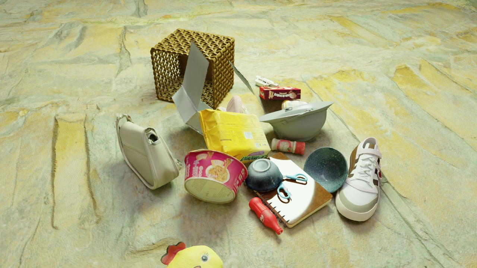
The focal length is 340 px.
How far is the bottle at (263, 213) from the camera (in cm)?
89.3
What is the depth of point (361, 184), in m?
0.91
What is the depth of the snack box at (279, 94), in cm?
132.4
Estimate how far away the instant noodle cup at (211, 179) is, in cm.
91.4
